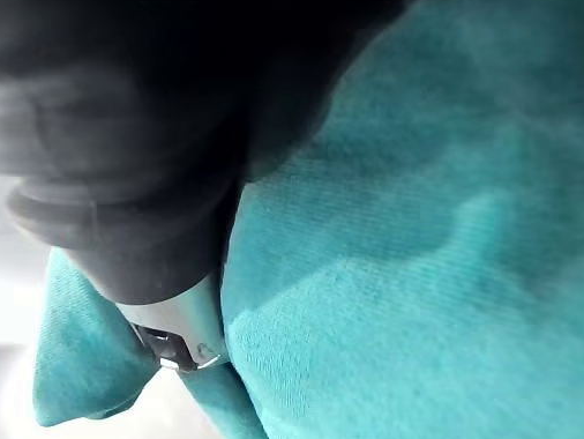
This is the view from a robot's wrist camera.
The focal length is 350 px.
From this vantage point, how far off is the teal garment seen at column 422, row 278?
Answer:
0.054 meters
Depth of point column 146, row 105 from the viewer?
Answer:
0.048 meters
distance the teal garment seen at column 422, row 278 and point column 60, row 215
Answer:
0.061 meters
the depth at point column 60, row 215?
Answer:
0.058 meters
Find the depth of point column 374, row 218.
Answer:
0.058 meters
I need to know: is point column 350, row 371 over 0.032 meters from the camera? Reply YES or NO.
Answer:
YES
Distance between point column 379, row 36 and point column 374, row 218 please
Answer:
0.027 meters
